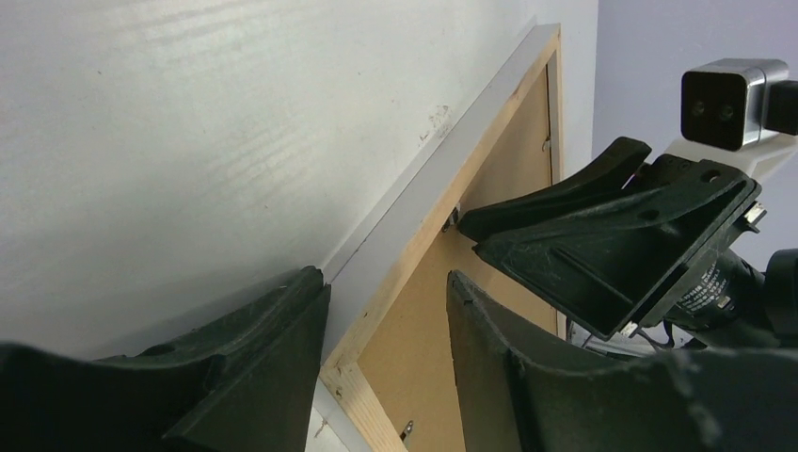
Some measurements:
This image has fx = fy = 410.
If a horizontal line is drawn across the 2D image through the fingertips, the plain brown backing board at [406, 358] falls below it.
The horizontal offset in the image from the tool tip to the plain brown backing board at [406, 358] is 0.4 inches right.
